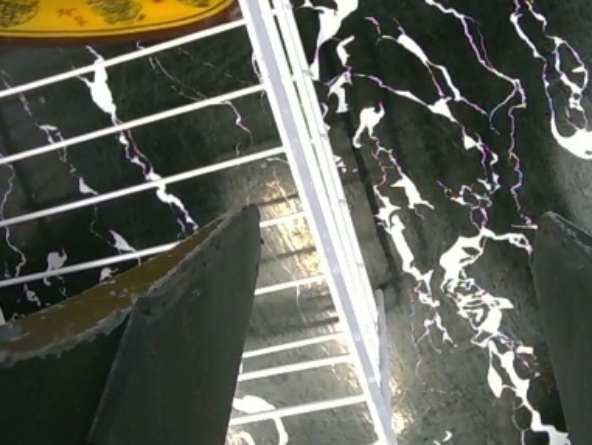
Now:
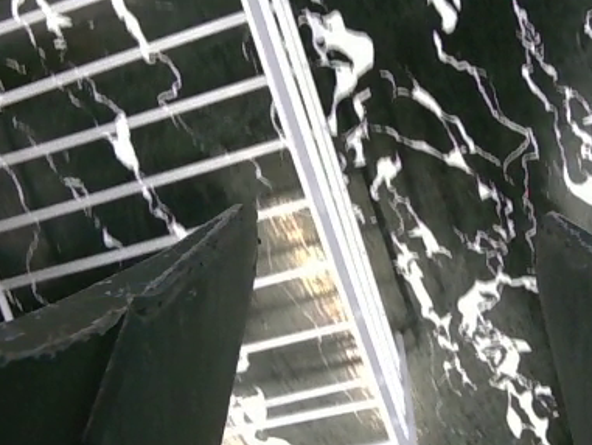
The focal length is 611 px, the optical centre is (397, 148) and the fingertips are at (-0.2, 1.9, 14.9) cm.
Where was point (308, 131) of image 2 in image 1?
[289, 78]
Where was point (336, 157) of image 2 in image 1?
[317, 105]
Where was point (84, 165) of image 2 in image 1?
[60, 109]
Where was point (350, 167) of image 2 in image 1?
[331, 113]
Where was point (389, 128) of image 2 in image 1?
[373, 76]
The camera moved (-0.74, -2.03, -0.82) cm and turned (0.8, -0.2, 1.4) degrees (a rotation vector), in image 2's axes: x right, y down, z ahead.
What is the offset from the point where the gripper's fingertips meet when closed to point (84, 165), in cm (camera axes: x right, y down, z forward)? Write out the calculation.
Match in image 1: (60, 109)
Lens distortion: small
Corrected for the turn = (60, 109) rotated by (-0.8, 0.2, -1.4) degrees = (62, 126)
Shift in y = 126 − 165 = -39 px
Pixels from centre = 126 − 148 = -22 px
Depth = (focal length × move down − pixels from centre × move ahead) / shift = (611 × (-2.03) − (-22) × (-0.82)) / (-39) = (-1240.33 − 18.04) / (-39) = -1258.37 / (-39) = 32.3 cm
Right of the camera ≈ -16.7 cm
Down from the camera ≈ 0.9 cm
From the fingertips = (right, down, depth) − fingertips = (-16.7, 0.9, 32.3) − (-0.2, 1.9, 14.9) = (-16.5, -1.0, 17.4) cm
Would the fingertips close on that exact spot? no
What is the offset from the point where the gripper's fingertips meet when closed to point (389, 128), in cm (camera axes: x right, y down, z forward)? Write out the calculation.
Match in image 1: (373, 76)
Lens distortion: small
Corrected for the turn = (373, 76) rotated by (-0.8, 0.2, -1.4) degrees = (374, 85)
Shift in y = 85 − 128 = -43 px
Pixels from centre = 85 − 148 = -63 px
Depth = (focal length × move down − pixels from centre × move ahead) / shift = (611 × (-2.03) − (-63) × (-0.82)) / (-43) = (-1240.33 − 51.66) / (-43) = -1291.99 / (-43) = 30.0 cm
Right of the camera = (x − centre x) × depth / focal length = (389 − 397) × 30.0 / 611 = -0.4 cm
Down from the camera = (y − centre y) × depth / focal length = (128 − 148) × 30.0 / 611 = -1.0 cm
From the fingertips = (right, down, depth) − fingertips = (-0.4, -1.0, 30.0) − (-0.2, 1.9, 14.9) = (-0.2, -2.9, 15.1) cm
Would the fingertips close on that exact spot? no
